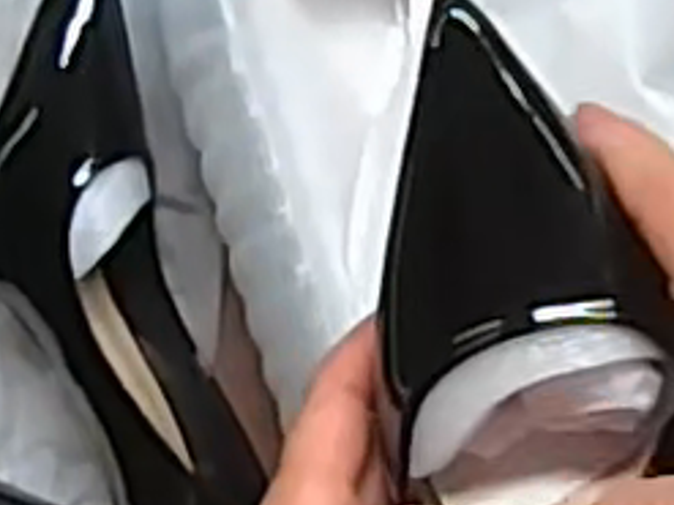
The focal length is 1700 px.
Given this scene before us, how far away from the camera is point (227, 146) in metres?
0.54

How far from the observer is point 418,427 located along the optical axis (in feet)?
1.27

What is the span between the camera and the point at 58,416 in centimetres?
62.1

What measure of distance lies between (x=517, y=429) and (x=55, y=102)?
229 mm

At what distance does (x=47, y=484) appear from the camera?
0.62 meters

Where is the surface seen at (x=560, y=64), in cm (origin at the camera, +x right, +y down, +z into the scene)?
(6.9, -5.8, 52.2)

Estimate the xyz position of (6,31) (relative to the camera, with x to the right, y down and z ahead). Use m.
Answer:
(-0.110, -0.073, 0.573)

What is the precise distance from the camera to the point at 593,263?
38.4 centimetres

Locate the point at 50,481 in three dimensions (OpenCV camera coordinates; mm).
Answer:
(-105, 84, 621)

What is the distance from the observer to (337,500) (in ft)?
1.29

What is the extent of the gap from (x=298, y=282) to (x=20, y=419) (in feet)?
0.50

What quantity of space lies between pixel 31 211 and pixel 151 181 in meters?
0.06

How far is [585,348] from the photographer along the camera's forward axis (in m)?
0.37

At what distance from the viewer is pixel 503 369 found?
378 mm

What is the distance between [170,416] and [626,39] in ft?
0.71

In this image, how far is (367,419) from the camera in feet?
1.34
